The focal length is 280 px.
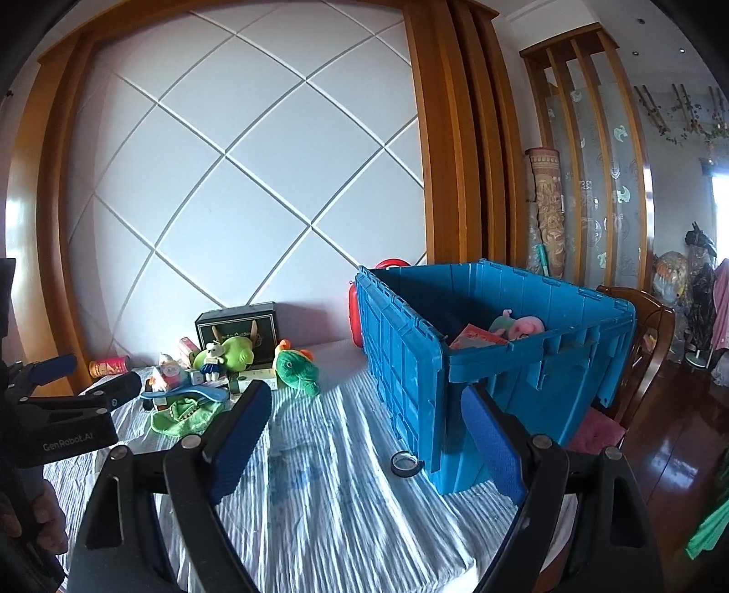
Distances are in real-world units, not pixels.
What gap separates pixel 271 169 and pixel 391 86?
2.006 feet

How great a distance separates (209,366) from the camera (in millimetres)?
697

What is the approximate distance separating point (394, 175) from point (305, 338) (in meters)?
0.722

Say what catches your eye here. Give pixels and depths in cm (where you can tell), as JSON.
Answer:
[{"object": "green cloth", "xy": [184, 415], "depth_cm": 57.9}, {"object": "small teddy bear", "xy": [213, 356], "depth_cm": 71.0}, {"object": "pink plush", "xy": [523, 326], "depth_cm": 53.7}, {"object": "green plush fish", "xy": [296, 368], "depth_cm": 68.6}, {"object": "blue crate", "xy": [479, 356], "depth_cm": 26.1}, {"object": "wooden chair", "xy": [646, 346]}]

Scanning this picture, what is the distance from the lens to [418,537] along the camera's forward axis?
1.015ft

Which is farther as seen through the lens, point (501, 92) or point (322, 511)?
point (501, 92)

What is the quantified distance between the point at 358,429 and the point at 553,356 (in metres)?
0.435

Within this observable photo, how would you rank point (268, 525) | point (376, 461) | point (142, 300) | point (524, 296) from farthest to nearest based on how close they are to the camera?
point (142, 300)
point (524, 296)
point (376, 461)
point (268, 525)

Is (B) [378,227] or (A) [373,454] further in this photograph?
(B) [378,227]

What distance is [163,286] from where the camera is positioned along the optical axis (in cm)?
83.6

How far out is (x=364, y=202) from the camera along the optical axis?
99.7 centimetres

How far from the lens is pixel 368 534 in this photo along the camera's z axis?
1.058 feet

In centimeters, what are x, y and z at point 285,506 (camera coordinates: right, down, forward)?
(-13.3, 33.4, 37.6)

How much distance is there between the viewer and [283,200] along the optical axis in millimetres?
908

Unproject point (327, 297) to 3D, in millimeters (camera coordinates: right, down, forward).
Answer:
(-138, -43, 1045)

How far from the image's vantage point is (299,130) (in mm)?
851

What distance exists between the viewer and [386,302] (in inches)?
18.25

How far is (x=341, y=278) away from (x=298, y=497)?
78.4cm
